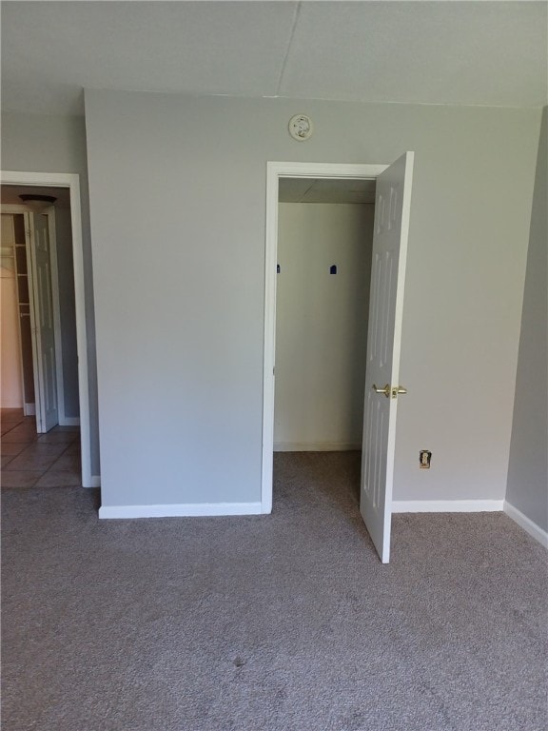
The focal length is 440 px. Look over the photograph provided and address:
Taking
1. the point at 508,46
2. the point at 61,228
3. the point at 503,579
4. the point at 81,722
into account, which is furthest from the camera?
the point at 61,228

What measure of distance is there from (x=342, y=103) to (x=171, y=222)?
1.20 metres

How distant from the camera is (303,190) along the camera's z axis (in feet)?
10.9

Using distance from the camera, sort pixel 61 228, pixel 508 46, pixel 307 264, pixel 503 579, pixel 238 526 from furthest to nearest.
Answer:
pixel 61 228
pixel 307 264
pixel 238 526
pixel 503 579
pixel 508 46

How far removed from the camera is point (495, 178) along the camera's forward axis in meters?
2.67

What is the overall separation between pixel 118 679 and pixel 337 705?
819mm

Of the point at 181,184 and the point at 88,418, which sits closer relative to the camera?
the point at 181,184

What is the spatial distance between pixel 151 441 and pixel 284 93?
2177 mm

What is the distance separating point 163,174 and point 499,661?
2863 mm

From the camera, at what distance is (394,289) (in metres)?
2.28

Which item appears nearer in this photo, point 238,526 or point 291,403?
point 238,526

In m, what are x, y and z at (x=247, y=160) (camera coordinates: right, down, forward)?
(-0.15, -1.19, 2.57)

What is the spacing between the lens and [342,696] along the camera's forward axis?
162cm

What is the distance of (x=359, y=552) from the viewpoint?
252 cm

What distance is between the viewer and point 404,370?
2.84 m

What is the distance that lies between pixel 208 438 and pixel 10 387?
383 centimetres

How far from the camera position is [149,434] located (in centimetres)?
279

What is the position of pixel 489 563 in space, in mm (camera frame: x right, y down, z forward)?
(1186, 1086, 2445)

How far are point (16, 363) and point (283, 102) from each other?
4503 mm

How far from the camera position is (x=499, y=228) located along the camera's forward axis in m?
2.73

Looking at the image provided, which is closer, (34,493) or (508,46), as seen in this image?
(508,46)

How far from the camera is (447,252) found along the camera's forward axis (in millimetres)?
2734

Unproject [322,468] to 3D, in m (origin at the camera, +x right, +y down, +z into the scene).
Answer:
(0.41, 0.86, 3.71)
